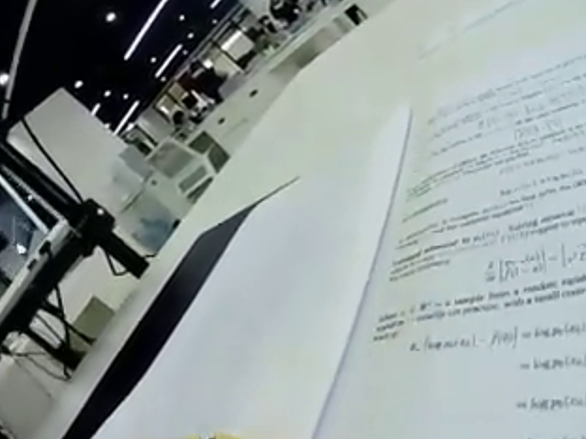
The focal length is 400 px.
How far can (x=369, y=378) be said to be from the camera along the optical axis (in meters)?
0.12

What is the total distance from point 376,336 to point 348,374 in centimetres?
1.6

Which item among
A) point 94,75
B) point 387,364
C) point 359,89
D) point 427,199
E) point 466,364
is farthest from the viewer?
point 94,75

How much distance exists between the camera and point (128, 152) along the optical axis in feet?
11.99

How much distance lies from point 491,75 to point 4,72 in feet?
14.21

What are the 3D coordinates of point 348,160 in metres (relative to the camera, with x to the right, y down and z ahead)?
(0.040, -0.042, 0.279)

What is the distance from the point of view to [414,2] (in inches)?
24.52

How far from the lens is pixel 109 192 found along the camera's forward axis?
155.48 inches

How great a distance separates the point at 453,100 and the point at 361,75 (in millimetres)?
283

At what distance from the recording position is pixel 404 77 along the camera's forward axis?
34.5cm

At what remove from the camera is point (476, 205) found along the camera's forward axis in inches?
5.46

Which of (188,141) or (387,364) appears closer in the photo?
(387,364)

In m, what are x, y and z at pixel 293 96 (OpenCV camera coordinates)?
(0.010, -0.244, 0.767)

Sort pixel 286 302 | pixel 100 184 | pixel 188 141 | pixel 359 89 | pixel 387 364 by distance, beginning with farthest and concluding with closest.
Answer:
pixel 100 184, pixel 188 141, pixel 359 89, pixel 286 302, pixel 387 364

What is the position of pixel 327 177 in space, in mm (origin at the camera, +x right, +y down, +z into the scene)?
(26, -30, 286)

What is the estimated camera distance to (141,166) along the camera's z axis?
11.762 ft

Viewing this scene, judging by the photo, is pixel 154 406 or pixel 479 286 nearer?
pixel 479 286

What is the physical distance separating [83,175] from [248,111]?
7.692ft

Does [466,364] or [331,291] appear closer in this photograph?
[466,364]

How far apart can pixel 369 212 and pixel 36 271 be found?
37.3 centimetres

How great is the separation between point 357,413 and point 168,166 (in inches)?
133.09

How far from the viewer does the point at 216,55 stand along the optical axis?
5196 mm

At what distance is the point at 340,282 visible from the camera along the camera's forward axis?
0.17m
